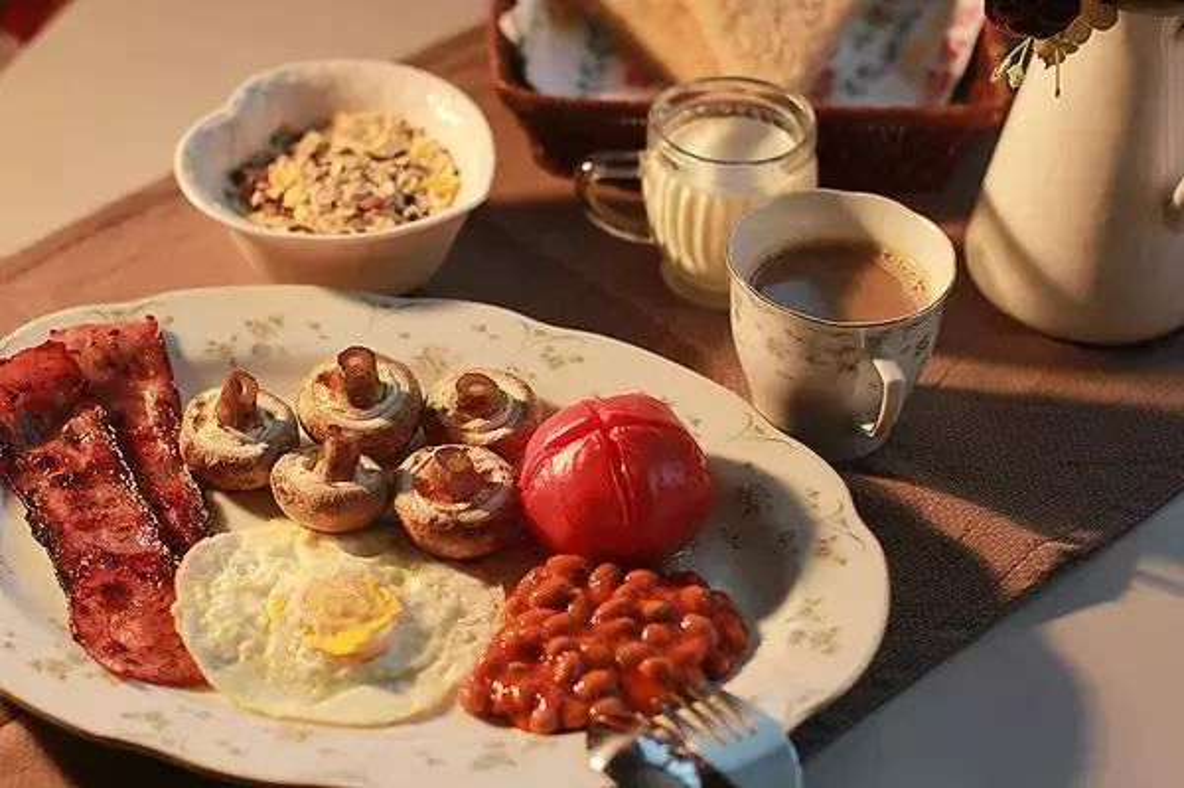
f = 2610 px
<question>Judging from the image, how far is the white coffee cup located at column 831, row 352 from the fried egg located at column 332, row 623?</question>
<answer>~20cm</answer>
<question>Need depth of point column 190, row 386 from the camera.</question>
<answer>~96cm</answer>
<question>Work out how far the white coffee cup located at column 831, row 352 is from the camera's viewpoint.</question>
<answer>~92cm</answer>
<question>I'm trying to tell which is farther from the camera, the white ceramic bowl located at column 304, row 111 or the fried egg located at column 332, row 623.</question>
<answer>the white ceramic bowl</answer>
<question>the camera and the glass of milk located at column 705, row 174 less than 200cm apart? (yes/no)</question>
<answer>yes</answer>
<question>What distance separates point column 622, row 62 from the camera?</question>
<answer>~112cm</answer>
